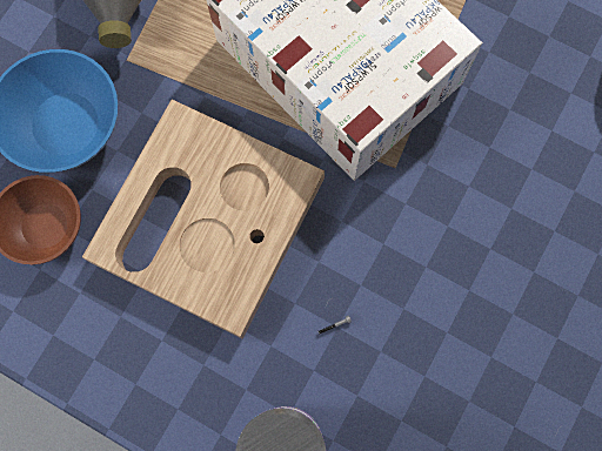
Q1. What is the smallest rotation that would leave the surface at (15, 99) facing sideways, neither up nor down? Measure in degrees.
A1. 35°.

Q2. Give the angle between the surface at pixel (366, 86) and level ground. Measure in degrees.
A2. 0°.

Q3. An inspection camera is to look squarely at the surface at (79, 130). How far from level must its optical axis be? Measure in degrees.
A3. 90°.

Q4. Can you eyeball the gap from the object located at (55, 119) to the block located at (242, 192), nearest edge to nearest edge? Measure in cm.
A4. 3.1 cm.

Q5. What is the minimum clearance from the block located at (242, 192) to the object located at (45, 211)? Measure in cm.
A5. 1.4 cm.

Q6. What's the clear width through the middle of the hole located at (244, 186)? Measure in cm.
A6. 4.5 cm.

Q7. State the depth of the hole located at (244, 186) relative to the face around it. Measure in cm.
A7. 0.7 cm.

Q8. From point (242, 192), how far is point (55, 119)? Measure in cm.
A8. 20.1 cm.

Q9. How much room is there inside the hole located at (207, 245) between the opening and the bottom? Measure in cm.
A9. 0.3 cm.

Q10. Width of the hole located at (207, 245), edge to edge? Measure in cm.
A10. 5.0 cm.

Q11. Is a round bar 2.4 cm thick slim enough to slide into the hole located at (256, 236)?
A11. No.

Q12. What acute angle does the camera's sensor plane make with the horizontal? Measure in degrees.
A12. 13°.

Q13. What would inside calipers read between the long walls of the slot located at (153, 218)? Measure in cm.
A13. 3.5 cm.

